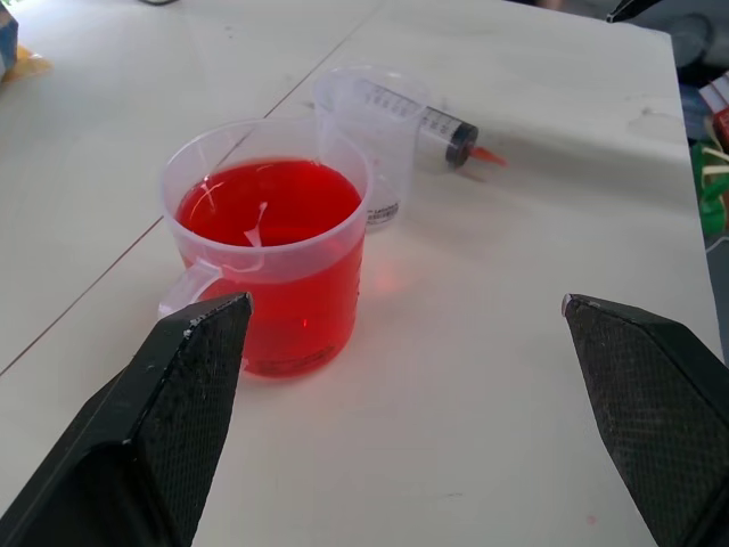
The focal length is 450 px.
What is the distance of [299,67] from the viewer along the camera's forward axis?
465 mm

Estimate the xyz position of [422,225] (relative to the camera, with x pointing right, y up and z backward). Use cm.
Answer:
(4.1, 3.7, -32.6)

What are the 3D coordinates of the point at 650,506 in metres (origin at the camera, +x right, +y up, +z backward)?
(0.046, -0.037, -0.071)

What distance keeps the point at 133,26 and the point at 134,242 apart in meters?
0.35

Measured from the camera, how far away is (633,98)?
48.3 centimetres

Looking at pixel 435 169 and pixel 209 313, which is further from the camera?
pixel 435 169

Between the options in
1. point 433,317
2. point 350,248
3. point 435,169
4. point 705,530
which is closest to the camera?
point 705,530

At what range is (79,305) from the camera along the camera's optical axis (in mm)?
263

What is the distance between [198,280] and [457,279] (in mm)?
171

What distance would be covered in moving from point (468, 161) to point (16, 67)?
1.431 ft

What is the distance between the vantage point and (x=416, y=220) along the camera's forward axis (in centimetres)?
32.8

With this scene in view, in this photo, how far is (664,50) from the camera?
0.57 m

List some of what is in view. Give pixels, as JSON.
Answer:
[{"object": "white bench", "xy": [489, 341]}, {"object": "graduated clear syringe", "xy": [428, 115]}, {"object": "smaller clear cup", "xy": [375, 132]}]

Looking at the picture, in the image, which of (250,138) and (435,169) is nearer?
(250,138)

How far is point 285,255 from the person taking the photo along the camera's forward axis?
17.0 centimetres

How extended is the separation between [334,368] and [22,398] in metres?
0.16

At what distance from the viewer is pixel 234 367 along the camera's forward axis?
9.0cm

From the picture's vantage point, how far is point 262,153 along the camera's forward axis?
22.7cm
